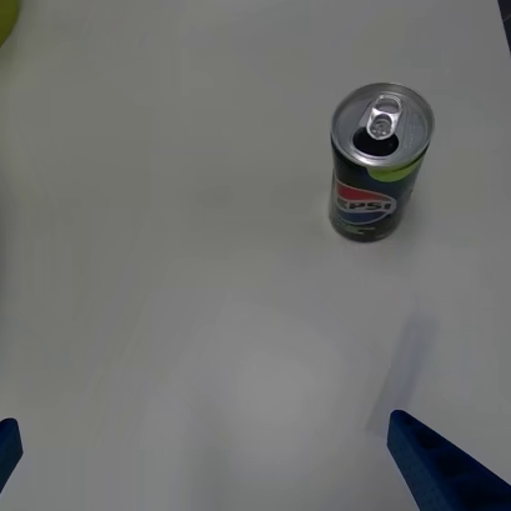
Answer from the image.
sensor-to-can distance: 25.1 cm
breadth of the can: 4.7 cm
